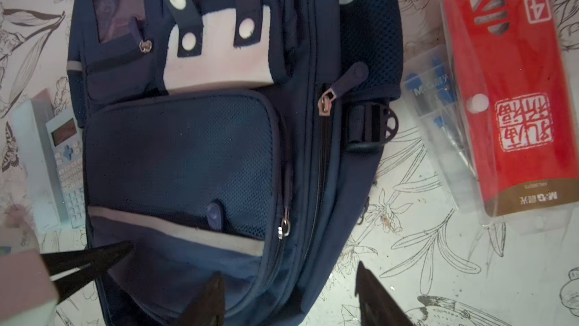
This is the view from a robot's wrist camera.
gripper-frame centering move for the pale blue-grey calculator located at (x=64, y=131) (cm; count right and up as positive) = [-33.3, -4.2]
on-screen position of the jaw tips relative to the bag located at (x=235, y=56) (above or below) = below
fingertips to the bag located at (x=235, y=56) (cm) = 15.8
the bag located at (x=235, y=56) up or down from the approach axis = up
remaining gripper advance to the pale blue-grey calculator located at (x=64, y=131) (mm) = 264
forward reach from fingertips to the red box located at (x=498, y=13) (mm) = 135
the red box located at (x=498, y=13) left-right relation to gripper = right
